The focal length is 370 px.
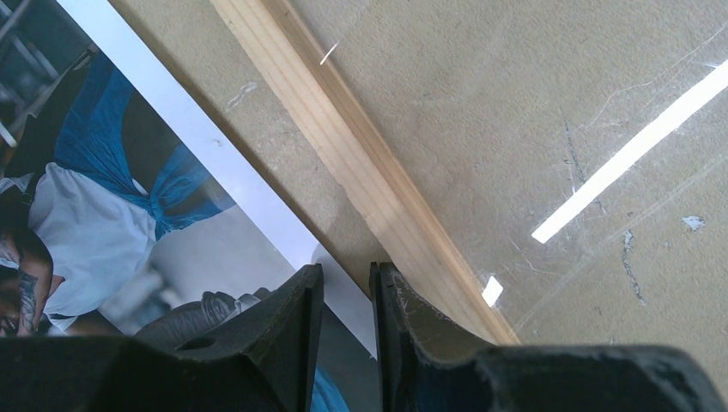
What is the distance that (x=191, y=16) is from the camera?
5.54 inches

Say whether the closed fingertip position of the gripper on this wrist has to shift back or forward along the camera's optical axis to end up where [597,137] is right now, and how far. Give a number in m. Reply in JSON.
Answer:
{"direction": "back", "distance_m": 0.020}

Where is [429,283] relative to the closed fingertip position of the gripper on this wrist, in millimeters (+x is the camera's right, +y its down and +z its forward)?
(30, 2, -11)

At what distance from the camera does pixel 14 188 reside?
0.529ft

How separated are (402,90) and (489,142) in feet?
0.121

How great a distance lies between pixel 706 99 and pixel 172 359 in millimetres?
164

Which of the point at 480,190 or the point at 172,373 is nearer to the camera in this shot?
the point at 172,373

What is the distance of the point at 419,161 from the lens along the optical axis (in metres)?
0.139

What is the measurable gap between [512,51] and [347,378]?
5.70 inches

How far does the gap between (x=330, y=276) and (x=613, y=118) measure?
11.9 centimetres

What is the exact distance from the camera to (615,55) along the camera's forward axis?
4.80 inches

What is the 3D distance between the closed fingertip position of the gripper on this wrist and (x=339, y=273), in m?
0.005

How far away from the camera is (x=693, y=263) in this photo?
0.432 ft

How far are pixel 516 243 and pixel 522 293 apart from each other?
20 millimetres

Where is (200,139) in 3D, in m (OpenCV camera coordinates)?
(-0.067, -0.028, 0.146)

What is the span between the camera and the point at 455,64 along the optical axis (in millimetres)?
130

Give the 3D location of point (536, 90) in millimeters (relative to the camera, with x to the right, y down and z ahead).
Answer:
(58, -42, 128)

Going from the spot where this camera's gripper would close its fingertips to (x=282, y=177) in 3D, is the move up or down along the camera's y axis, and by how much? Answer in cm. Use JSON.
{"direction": "up", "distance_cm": 3.8}

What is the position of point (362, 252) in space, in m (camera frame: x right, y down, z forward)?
(-0.003, 0.017, 0.148)

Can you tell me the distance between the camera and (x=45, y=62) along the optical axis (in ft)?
0.490

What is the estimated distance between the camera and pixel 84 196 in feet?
0.517

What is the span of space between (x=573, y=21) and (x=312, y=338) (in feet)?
0.444

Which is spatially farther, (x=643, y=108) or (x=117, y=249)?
(x=117, y=249)

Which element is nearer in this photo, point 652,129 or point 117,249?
point 652,129

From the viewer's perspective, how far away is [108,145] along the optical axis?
0.152 meters

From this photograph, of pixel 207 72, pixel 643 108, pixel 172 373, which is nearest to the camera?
pixel 172 373

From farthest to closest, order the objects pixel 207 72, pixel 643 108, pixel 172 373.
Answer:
pixel 207 72 → pixel 643 108 → pixel 172 373
